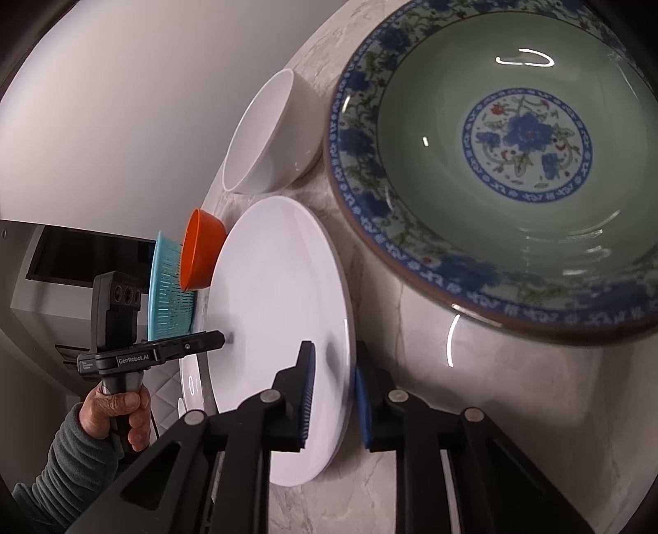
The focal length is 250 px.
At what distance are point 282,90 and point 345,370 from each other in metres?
0.23

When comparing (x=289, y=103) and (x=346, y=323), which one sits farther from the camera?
(x=289, y=103)

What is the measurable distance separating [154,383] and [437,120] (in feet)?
3.21

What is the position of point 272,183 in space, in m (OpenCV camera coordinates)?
(-0.045, -0.077, 0.181)

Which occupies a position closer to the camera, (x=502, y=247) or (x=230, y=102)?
(x=502, y=247)

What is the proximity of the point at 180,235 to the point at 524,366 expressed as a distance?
4.316 feet

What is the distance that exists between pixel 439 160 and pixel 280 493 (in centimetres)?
29.3

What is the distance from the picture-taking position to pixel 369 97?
0.348ft

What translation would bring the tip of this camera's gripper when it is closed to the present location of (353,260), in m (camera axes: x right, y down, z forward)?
(0.012, -0.050, 0.013)

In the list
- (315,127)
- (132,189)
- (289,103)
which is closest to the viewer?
(289,103)

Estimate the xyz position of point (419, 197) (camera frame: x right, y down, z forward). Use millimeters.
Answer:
(41, -40, 107)

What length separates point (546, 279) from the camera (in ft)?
0.21

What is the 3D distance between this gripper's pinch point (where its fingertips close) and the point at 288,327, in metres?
0.05

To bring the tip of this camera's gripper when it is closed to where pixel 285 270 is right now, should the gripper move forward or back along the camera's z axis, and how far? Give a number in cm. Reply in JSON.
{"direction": "forward", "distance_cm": 4.6}

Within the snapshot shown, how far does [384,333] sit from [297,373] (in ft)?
0.16

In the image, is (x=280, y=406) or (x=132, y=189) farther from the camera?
(x=132, y=189)

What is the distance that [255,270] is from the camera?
21.2cm

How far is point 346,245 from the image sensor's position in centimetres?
14.7

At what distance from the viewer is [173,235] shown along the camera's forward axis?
1.05m

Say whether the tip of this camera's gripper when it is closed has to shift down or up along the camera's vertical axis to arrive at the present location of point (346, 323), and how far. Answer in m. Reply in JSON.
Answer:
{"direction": "up", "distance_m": 0.019}

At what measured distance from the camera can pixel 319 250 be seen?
0.442 feet

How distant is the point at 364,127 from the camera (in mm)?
110

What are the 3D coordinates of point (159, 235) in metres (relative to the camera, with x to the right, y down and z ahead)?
(-0.314, -0.087, 0.379)

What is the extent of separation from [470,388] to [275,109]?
26.9 cm

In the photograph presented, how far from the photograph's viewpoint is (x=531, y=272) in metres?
0.07

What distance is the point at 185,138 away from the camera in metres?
0.68

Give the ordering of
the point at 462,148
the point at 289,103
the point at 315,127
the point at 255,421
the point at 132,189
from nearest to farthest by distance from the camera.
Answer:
1. the point at 255,421
2. the point at 462,148
3. the point at 289,103
4. the point at 315,127
5. the point at 132,189
